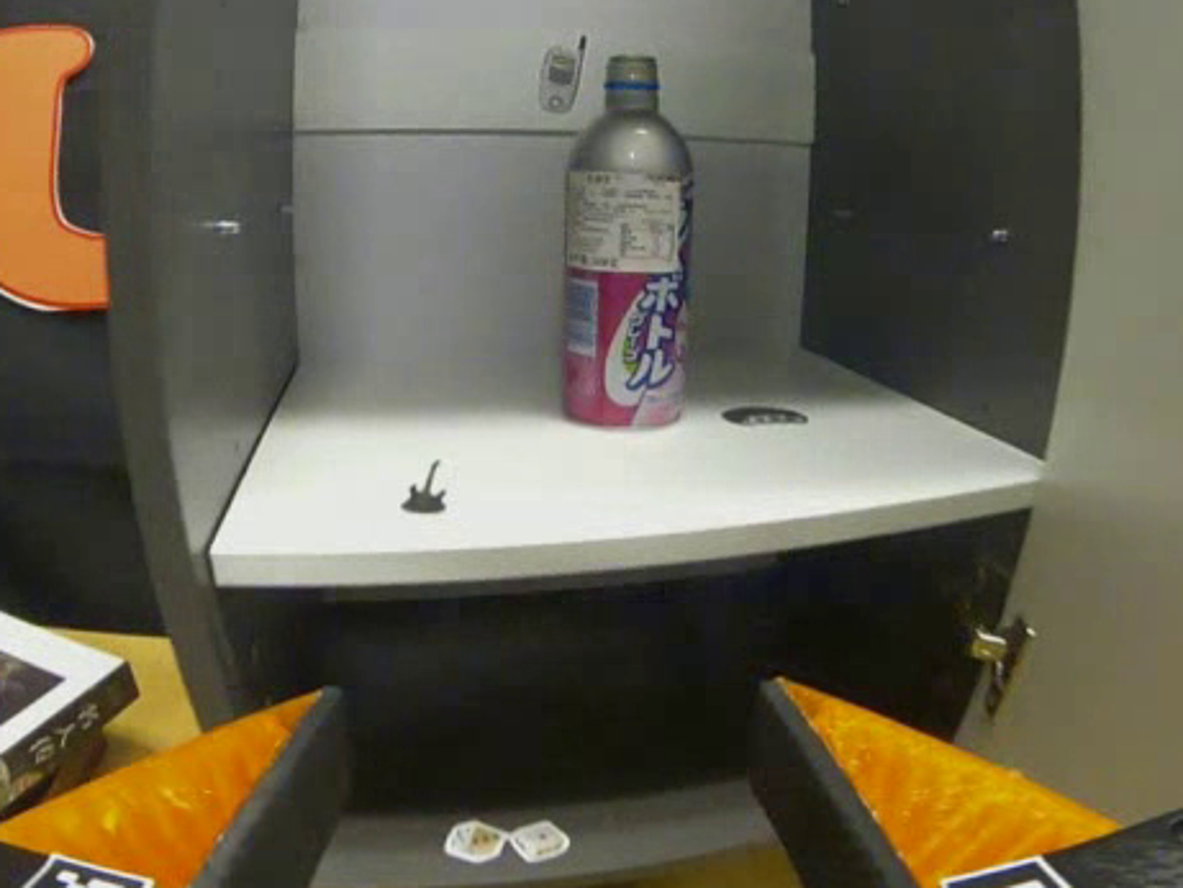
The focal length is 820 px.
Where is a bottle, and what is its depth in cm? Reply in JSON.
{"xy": [624, 245], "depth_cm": 37.0}
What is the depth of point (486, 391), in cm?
44.5
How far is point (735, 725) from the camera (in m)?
0.406
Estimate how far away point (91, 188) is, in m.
0.598
